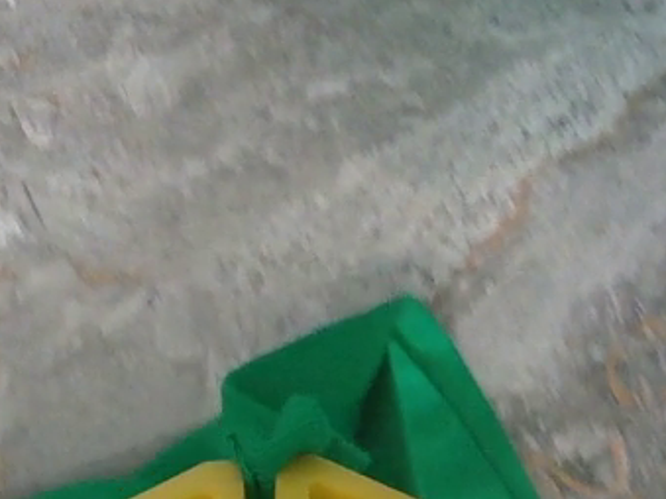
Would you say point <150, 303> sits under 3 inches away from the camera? Nope.
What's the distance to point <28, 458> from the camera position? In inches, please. 7.0 inches.
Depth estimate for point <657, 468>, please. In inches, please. 6.7 inches.
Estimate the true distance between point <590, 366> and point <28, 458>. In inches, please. 5.1 inches.
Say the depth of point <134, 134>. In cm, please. 18.2 centimetres.
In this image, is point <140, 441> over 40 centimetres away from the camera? Nope.
